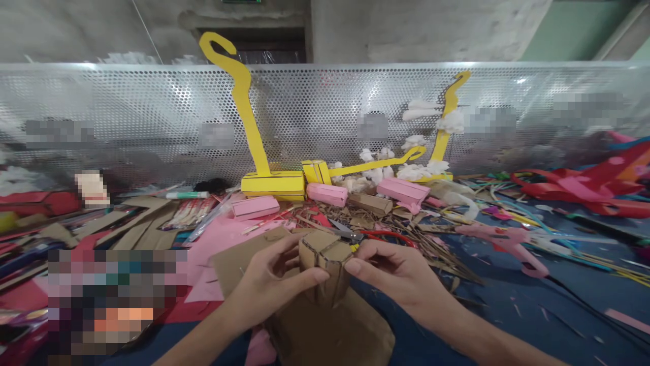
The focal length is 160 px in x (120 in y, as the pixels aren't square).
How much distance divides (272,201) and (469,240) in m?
0.493

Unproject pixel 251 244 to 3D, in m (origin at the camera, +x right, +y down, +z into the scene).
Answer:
(-0.147, 0.182, 0.352)

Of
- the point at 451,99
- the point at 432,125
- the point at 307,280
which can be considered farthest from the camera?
the point at 432,125

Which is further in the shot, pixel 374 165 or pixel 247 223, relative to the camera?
pixel 374 165

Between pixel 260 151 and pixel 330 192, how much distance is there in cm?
25.5

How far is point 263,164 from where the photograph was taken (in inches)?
18.94

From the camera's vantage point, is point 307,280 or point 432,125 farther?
point 432,125

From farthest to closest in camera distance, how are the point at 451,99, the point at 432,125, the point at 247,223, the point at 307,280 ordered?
the point at 432,125, the point at 451,99, the point at 247,223, the point at 307,280

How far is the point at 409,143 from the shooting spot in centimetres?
55.9

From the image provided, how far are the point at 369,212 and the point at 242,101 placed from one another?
0.502 meters

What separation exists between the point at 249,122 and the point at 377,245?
1.487 feet

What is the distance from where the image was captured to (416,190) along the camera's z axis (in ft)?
1.494

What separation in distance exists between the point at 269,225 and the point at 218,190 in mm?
307

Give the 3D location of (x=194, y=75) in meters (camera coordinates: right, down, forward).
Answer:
(-0.696, -0.800, 0.900)

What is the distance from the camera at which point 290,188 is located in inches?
18.54

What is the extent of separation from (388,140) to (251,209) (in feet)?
1.770

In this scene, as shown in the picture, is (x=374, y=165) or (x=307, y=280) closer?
(x=307, y=280)

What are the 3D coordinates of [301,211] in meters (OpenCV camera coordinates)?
(-0.049, 0.112, 0.469)

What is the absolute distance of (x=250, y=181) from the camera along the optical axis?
48.1cm

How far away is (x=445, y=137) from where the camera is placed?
1.724ft

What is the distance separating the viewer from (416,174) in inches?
20.78

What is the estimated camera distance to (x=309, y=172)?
512mm

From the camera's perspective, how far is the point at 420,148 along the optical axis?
1.815 ft
